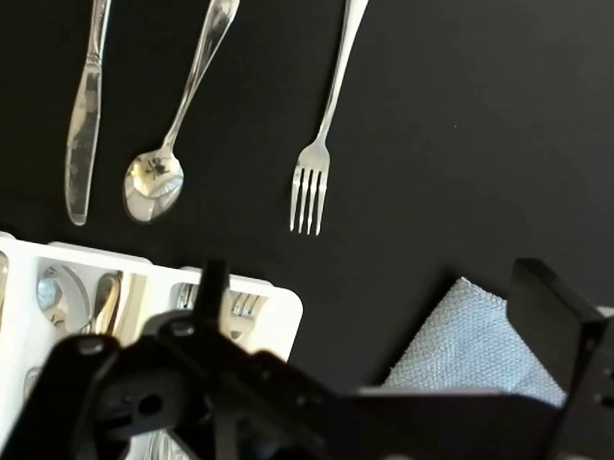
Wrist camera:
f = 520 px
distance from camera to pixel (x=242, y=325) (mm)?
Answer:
401 mm
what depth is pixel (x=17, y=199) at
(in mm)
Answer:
340 mm
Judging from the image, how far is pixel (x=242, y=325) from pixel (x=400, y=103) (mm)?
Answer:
205 mm
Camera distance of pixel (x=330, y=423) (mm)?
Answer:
79 mm
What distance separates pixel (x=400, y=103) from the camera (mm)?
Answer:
377 mm
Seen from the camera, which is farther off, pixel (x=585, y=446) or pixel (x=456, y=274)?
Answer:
pixel (x=456, y=274)
